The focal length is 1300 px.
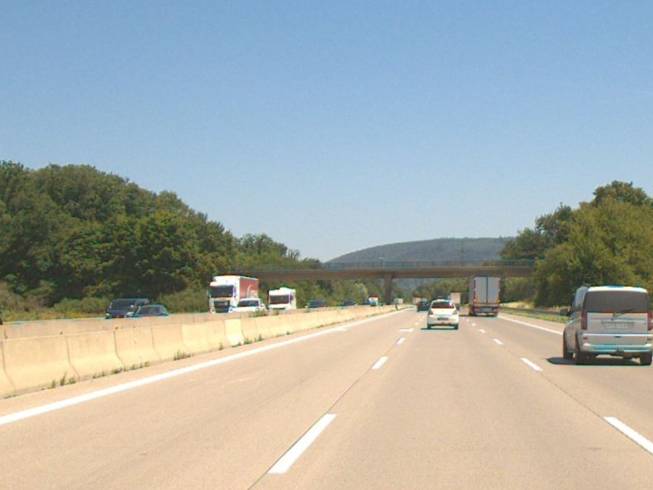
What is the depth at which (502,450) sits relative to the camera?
13.3 m

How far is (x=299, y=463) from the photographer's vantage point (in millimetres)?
12324

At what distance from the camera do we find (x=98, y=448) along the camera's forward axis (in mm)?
13724

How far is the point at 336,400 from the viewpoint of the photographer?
65.3ft

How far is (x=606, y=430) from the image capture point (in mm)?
15393

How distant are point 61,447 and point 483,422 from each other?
18.0 ft

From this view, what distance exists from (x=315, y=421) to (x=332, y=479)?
5.39 meters

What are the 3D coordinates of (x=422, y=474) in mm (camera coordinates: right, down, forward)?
(871, 1983, 11708)

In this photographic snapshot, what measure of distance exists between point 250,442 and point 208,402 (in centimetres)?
592

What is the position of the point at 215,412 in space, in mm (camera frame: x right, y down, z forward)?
(-1500, 2180, 17914)

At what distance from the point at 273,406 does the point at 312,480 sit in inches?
312

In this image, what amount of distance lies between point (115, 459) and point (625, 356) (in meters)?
19.7

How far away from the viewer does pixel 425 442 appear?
1424 centimetres

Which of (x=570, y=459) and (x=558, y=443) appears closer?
(x=570, y=459)

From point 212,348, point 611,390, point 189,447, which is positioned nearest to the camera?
point 189,447

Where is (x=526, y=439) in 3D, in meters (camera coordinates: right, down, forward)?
(2.23, 2.08, 14.35)

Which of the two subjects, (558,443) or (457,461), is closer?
(457,461)

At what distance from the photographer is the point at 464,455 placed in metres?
12.9

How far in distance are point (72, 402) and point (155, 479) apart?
8863mm

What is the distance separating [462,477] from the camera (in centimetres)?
1127

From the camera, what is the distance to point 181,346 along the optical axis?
1347 inches

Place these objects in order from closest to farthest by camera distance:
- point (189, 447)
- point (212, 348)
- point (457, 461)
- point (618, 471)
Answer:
point (618, 471), point (457, 461), point (189, 447), point (212, 348)
